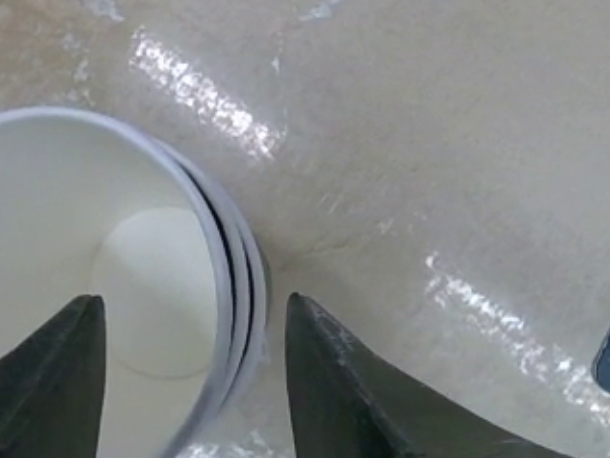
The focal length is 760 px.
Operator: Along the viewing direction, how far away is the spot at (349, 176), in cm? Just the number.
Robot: 30
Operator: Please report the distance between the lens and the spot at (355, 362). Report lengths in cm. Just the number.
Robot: 11
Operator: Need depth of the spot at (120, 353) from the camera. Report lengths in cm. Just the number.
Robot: 26
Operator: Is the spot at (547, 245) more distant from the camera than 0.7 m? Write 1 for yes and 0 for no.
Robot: 0
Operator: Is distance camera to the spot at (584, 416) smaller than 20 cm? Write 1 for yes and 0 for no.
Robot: 0
